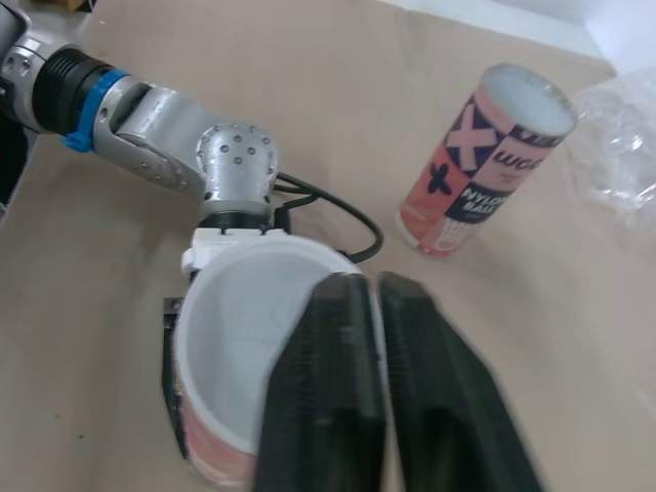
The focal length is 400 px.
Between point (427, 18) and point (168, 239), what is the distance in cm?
52.0

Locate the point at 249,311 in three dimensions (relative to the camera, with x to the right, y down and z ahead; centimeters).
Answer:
(-2.4, 1.9, 12.4)

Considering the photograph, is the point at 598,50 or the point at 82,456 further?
the point at 598,50

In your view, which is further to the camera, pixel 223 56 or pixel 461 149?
pixel 223 56

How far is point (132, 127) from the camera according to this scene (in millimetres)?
252

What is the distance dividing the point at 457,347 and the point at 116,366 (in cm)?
23.5

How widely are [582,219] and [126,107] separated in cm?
45.3

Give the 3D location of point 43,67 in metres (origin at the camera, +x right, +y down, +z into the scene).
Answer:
(-0.174, -0.111, 0.244)

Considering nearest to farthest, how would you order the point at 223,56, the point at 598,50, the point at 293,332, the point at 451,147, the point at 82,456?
the point at 293,332, the point at 82,456, the point at 451,147, the point at 223,56, the point at 598,50

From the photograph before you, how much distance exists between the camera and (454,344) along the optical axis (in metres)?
0.068

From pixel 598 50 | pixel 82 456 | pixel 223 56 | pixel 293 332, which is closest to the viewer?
pixel 293 332

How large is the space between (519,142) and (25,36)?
0.311 meters

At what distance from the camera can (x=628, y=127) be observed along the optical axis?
1.586ft

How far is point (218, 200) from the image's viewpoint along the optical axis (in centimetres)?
24.6

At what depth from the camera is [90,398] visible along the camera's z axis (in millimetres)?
229

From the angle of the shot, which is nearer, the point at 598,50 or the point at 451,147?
the point at 451,147

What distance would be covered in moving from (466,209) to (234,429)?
0.239 m

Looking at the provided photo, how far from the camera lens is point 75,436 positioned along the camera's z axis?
218 mm

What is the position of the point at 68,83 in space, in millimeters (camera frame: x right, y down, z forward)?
(-161, -102, 247)

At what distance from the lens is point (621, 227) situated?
44.5 cm

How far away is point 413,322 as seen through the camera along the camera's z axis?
0.072m

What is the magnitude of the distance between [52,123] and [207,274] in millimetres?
214

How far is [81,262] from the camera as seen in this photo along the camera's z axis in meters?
0.270
